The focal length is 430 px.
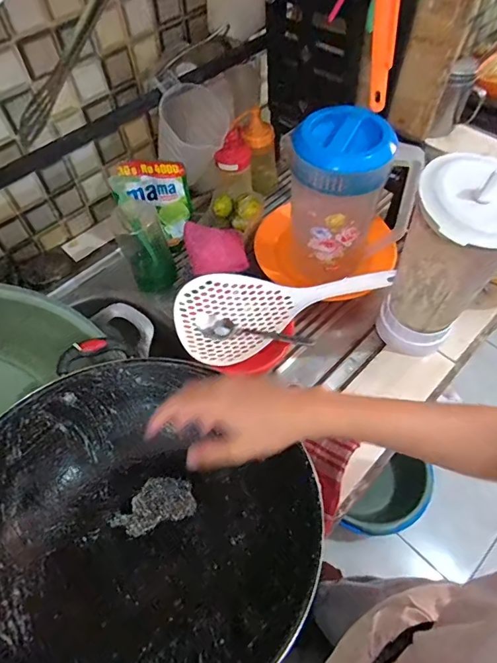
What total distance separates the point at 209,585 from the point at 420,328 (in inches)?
15.11

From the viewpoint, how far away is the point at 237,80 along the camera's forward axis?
664 mm

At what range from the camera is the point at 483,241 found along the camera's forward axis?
0.40 metres

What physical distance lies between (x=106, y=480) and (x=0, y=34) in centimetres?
53.0

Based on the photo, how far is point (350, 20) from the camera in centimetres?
54.3

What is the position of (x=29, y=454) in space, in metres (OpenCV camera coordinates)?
(-0.232, 0.130, 0.451)

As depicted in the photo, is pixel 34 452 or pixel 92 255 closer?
pixel 34 452

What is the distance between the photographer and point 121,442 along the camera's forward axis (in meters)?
0.51

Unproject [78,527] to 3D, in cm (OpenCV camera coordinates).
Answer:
(-17.9, 20.6, 44.9)

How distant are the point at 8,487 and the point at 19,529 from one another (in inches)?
1.63

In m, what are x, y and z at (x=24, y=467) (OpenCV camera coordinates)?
(-0.234, 0.142, 0.445)

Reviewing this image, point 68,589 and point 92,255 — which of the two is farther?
point 92,255

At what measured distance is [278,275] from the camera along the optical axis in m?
0.66

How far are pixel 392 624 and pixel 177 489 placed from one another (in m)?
0.25

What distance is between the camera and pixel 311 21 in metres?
0.59

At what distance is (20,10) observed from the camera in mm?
494

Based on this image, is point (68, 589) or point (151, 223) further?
point (151, 223)

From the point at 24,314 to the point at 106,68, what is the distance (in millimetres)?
373

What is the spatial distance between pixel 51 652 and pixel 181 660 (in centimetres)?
10.9

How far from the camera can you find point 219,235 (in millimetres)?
636

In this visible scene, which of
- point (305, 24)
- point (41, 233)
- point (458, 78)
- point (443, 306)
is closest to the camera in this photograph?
point (443, 306)

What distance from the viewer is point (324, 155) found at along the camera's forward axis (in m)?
0.50

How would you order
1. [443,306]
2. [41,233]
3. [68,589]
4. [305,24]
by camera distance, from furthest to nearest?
1. [41,233]
2. [305,24]
3. [443,306]
4. [68,589]
